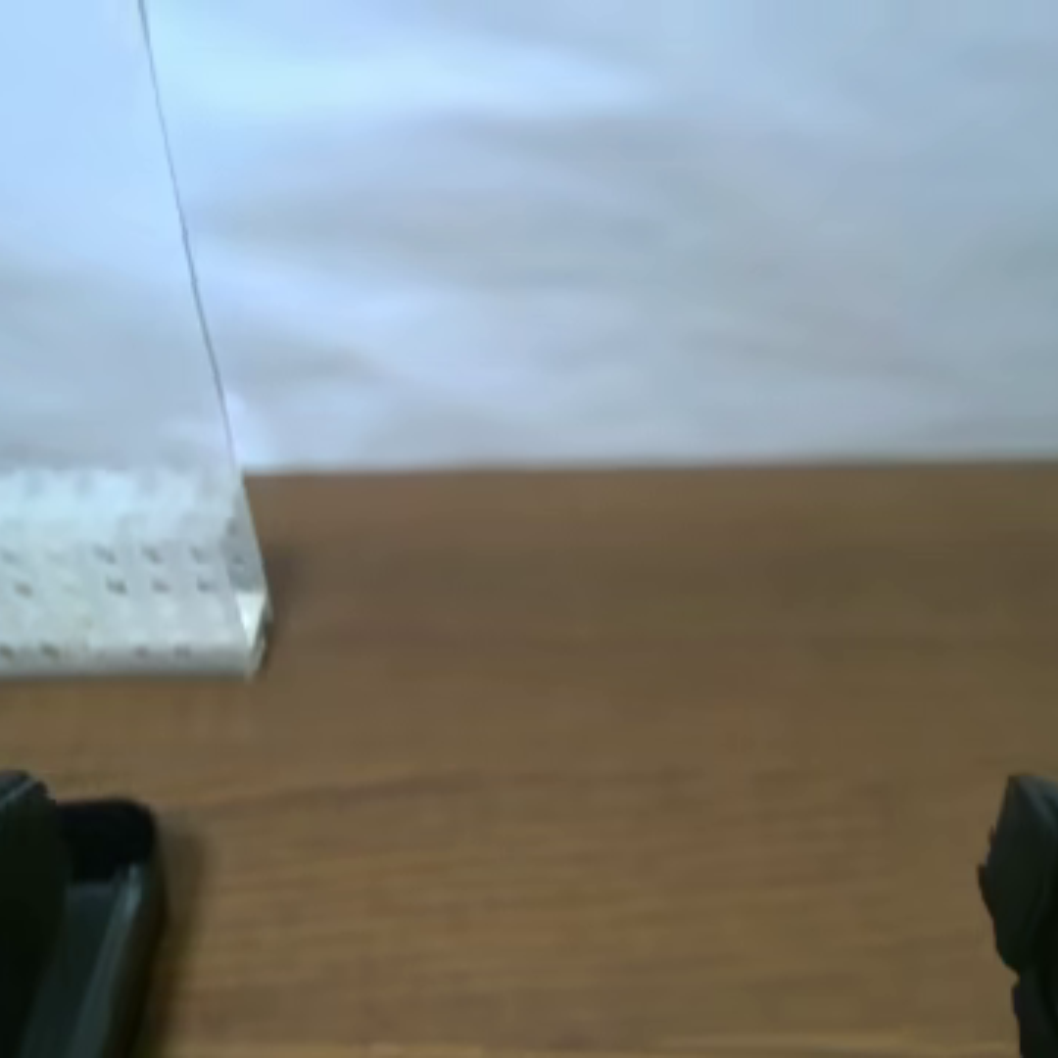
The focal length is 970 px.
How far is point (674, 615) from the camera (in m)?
0.513
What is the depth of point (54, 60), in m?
0.499
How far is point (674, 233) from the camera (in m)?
0.551
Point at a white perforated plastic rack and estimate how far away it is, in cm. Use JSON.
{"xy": [33, 571], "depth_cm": 45.0}
